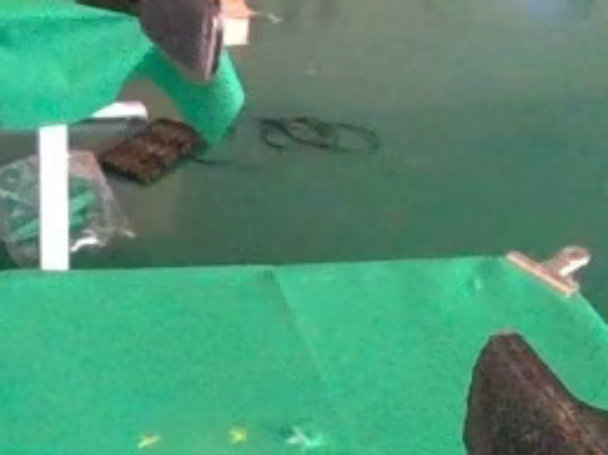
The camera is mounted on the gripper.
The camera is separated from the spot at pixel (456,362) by 88 cm.
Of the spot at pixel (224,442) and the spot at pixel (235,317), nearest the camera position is the spot at pixel (224,442).
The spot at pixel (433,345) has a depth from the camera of 89 cm.
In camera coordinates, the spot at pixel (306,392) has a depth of 82 cm.
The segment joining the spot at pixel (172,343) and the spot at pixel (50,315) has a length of 11 cm.
